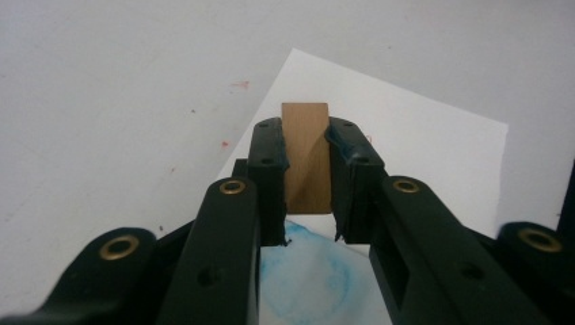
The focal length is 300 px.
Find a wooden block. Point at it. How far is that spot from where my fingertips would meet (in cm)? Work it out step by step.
Where the fingertips would meet: pixel (300, 150), depth ≈ 10.8 cm
Wooden block: pixel (305, 156), depth ≈ 10.5 cm
Ahead = object depth − fingertip depth = 10.5 − 10.8 = -0.3 cm
Right of the fingertips ≈ 0.2 cm
Down from the fingertips ≈ 0.2 cm
Straight-line distance = √(ahead² + right² + down²) = √((-0.3)² + 0.2² + 0.2²) = 0.4 cm
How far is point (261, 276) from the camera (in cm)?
15.1
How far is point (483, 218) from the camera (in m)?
0.158
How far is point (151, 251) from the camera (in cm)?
6.1
